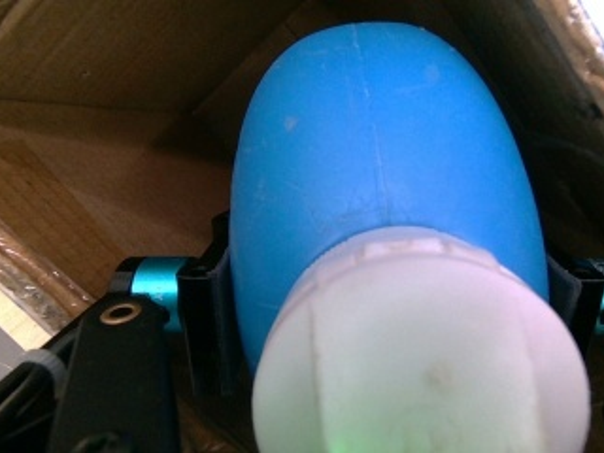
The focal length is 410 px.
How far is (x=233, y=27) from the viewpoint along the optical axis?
16.9cm

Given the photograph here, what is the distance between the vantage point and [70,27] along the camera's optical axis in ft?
0.32

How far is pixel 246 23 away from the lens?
17.6 centimetres

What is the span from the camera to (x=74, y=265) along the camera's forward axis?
85 millimetres

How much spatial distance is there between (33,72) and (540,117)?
0.12 metres

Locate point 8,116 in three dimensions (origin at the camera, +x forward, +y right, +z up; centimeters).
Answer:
(9.9, -6.6, 2.5)

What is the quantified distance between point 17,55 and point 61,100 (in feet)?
0.09

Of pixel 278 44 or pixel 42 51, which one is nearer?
pixel 42 51

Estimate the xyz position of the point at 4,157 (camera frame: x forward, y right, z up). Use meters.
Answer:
(0.090, -0.061, 0.014)

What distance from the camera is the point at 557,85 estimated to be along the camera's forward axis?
0.216ft

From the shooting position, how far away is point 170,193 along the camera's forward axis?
0.14m

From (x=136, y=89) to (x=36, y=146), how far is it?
0.06 m

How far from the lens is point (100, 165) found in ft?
0.39

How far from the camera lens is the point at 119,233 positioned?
0.342ft

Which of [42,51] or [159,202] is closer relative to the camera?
[42,51]

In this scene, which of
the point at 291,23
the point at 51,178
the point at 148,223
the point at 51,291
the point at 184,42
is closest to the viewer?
the point at 51,291

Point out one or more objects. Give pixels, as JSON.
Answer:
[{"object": "white cap", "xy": [421, 355]}]
